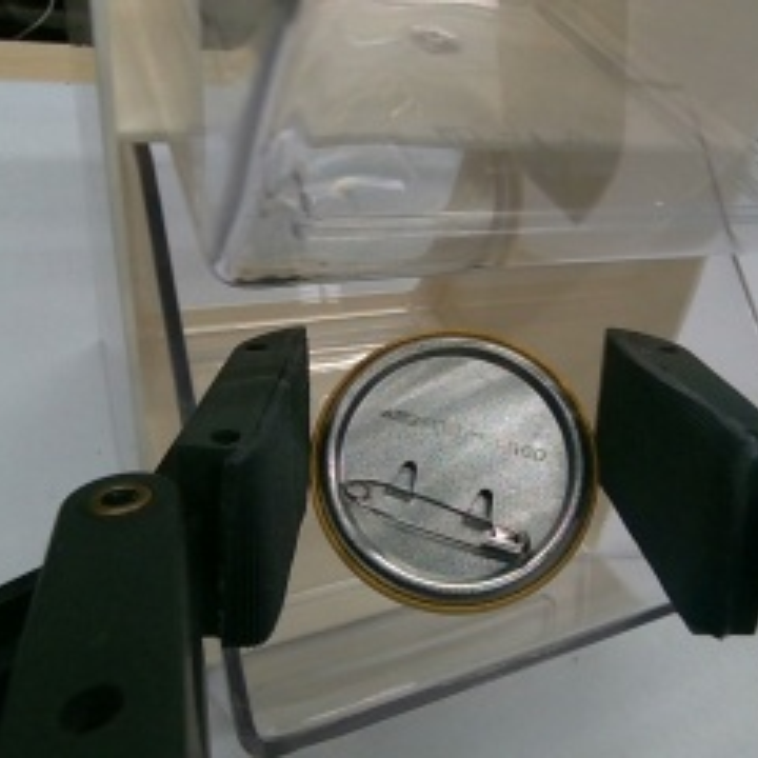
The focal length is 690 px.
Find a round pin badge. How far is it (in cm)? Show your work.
Location: (453, 465)
Edge pixels: (317, 473), (592, 473)
Apparent span = 592 − 317 = 275 px
True span ≈ 4.2 cm
Depth = focal length × true span / apparent span = 690 × 4.2 / 275 = 10.5 cm
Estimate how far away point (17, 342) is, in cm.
23.4
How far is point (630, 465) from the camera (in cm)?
9.8
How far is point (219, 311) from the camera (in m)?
0.26
